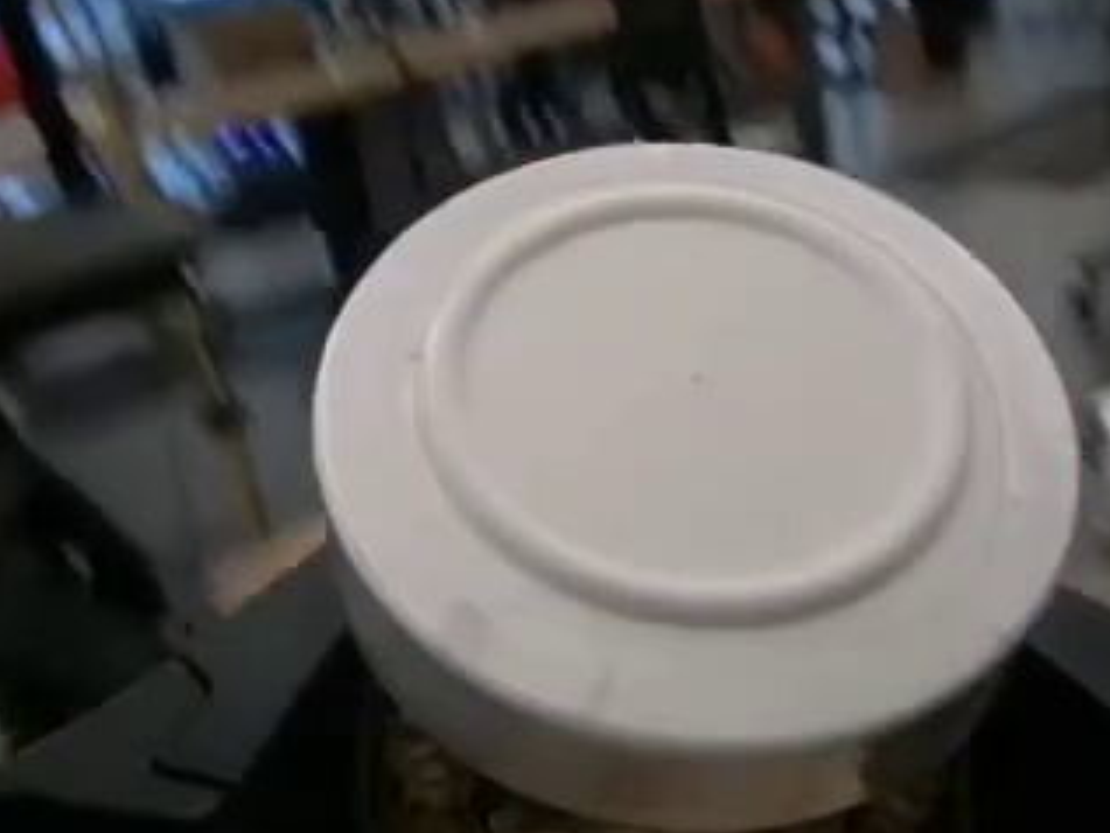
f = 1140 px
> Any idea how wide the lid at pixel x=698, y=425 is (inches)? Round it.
About 2 inches.
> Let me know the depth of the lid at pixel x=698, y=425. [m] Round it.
About 0.07 meters.
